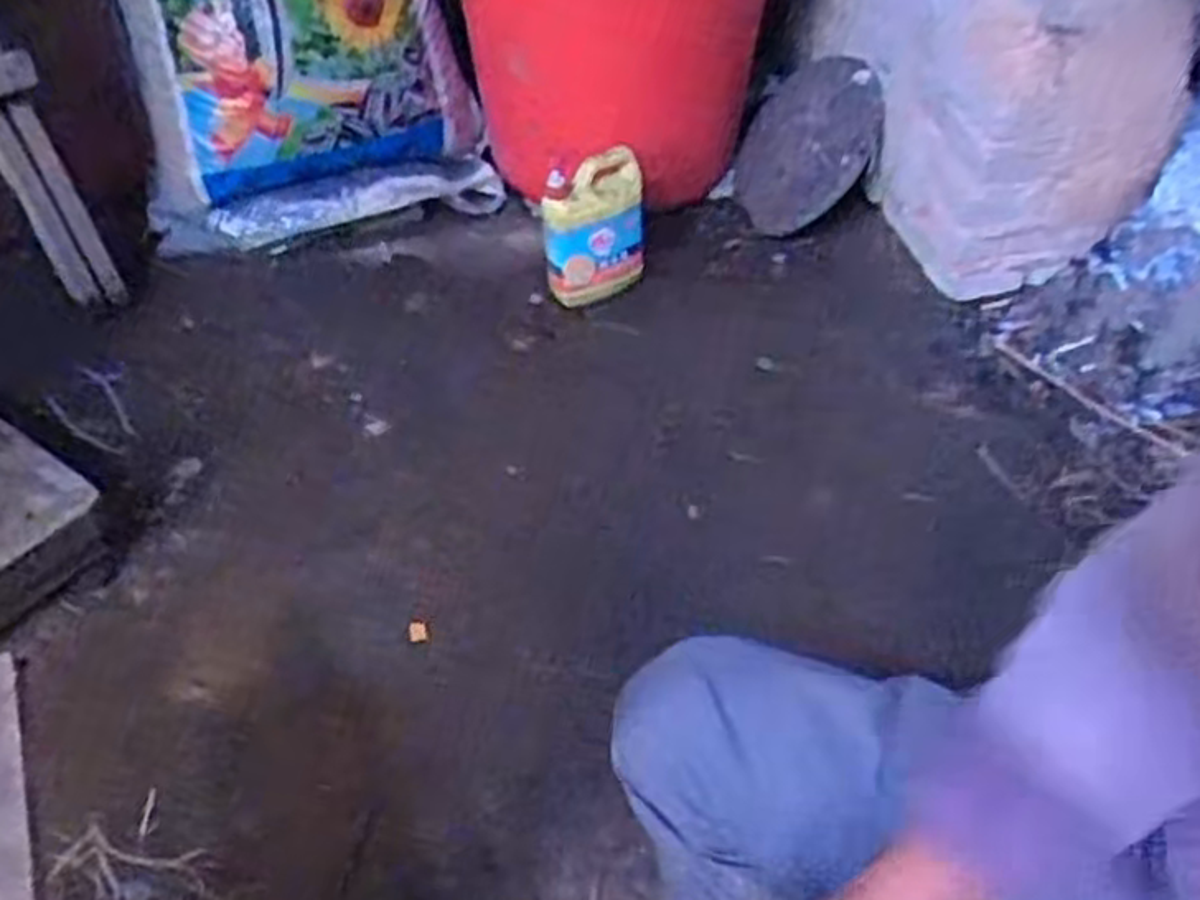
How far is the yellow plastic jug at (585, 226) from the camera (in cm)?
159.6
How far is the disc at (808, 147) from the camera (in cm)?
163.6
